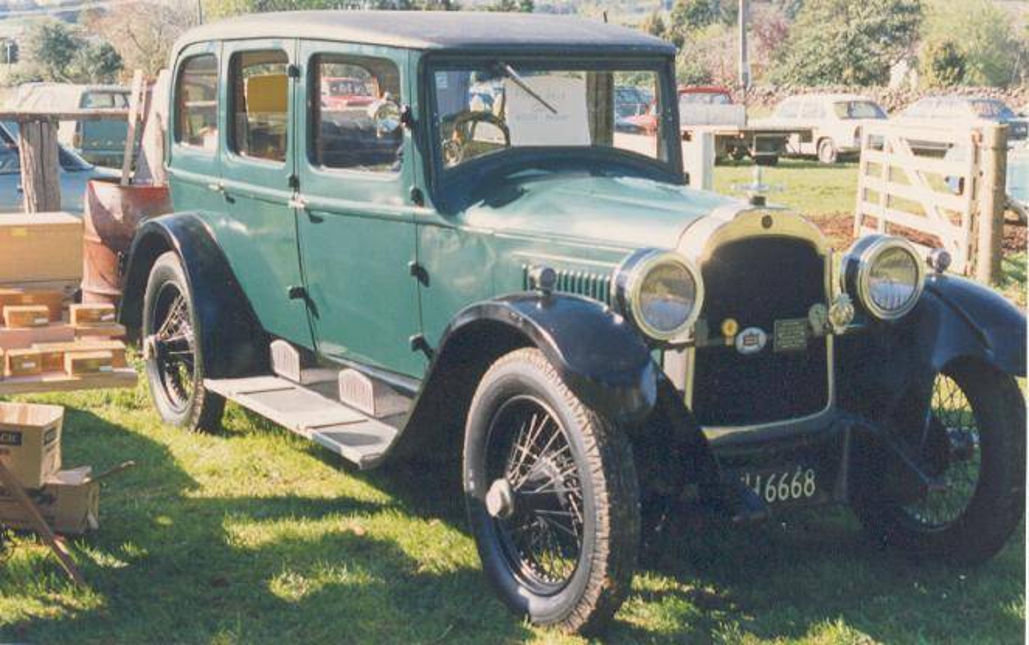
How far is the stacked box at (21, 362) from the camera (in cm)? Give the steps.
Endpoints: (3, 361), (43, 361)
Physical span ~ 13.7 cm
Apparent span = 43 - 3 = 40 px
Focal length ~ 1360 px
Distance from the camera = focal length * physical span / apparent span = 1360 * 13.7 / 40 = 465.8 cm
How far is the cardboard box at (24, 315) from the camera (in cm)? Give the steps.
Endpoints: (2, 317), (50, 315)
Physical span ~ 17.8 cm
Apparent span = sqrt((50 - 2)**2 + (317 - 315)**2) = 48 px
Distance from the camera = focal length * physical span / apparent span = 1360 * 17.8 / 48 = 504.3 cm
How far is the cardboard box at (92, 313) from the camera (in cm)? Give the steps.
Endpoints: (68, 313), (115, 313)
Physical span ~ 17.9 cm
Apparent span = 115 - 68 = 47 px
Distance from the camera = focal length * physical span / apparent span = 1360 * 17.9 / 47 = 518.0 cm
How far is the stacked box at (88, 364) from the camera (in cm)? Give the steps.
Endpoints: (63, 364), (113, 362)
Physical span ~ 17.2 cm
Apparent span = sqrt((113 - 63)**2 + (364 - 362)**2) = 50 px
Distance from the camera = focal length * physical span / apparent span = 1360 * 17.2 / 50 = 467.8 cm
